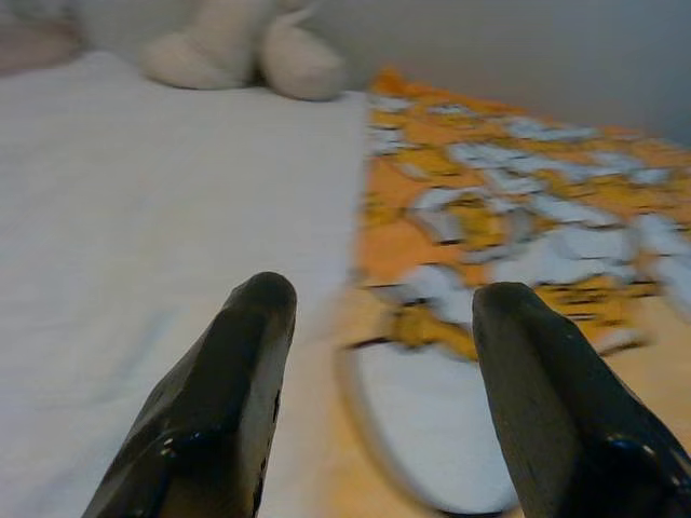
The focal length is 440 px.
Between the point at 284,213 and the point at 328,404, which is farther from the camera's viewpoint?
the point at 284,213

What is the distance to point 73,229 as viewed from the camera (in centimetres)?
46.8

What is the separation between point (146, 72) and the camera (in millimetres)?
1009

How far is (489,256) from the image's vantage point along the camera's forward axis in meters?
0.487

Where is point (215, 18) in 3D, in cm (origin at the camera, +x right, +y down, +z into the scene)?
(-29.1, -53.4, 96.6)

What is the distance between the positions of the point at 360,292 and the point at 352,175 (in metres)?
0.306

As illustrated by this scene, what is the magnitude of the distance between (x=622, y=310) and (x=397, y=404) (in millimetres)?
271

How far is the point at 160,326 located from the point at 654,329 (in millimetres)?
439

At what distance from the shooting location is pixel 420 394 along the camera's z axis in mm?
305

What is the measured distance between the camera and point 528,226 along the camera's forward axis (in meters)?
0.569

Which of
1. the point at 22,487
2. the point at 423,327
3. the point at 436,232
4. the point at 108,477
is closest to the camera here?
the point at 108,477

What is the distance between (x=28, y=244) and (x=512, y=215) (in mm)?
563

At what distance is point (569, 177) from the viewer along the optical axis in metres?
0.771

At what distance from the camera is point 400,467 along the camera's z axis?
0.258 meters

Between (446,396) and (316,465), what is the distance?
0.099m

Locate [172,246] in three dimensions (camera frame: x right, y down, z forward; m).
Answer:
(-0.183, -0.014, 0.460)

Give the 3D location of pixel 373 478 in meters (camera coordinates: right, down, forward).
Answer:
(0.015, 0.127, 0.254)

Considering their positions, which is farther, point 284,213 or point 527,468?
point 284,213

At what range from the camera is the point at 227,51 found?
98.5 centimetres

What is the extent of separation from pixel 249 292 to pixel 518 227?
1.736 ft

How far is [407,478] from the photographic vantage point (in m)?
0.253

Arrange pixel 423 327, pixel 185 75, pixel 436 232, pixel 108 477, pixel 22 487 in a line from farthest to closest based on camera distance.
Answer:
pixel 185 75, pixel 436 232, pixel 423 327, pixel 22 487, pixel 108 477

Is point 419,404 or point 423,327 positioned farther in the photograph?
point 423,327
